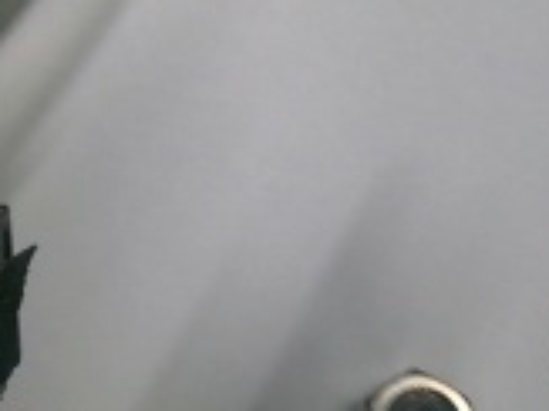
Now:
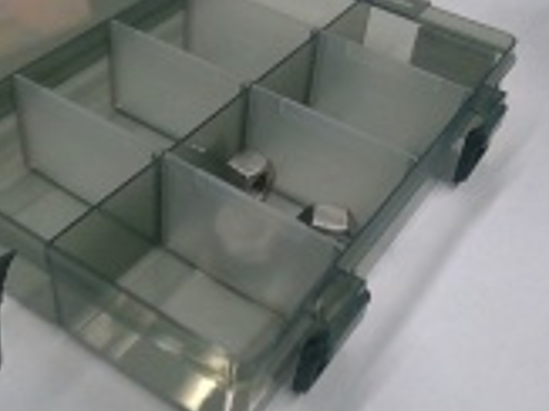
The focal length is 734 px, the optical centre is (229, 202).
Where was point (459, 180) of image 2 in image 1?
out of view
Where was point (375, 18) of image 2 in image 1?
out of view
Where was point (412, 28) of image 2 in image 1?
out of view
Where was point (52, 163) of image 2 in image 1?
out of view
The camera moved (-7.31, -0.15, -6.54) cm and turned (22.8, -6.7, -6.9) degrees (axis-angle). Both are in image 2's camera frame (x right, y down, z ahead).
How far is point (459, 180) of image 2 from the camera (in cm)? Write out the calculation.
Same point in image 1: out of view, so can't triangulate
Estimated depth ≈ 28.2 cm
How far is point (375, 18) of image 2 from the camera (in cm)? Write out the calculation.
Same point in image 1: out of view, so can't triangulate
Estimated depth ≈ 32.1 cm
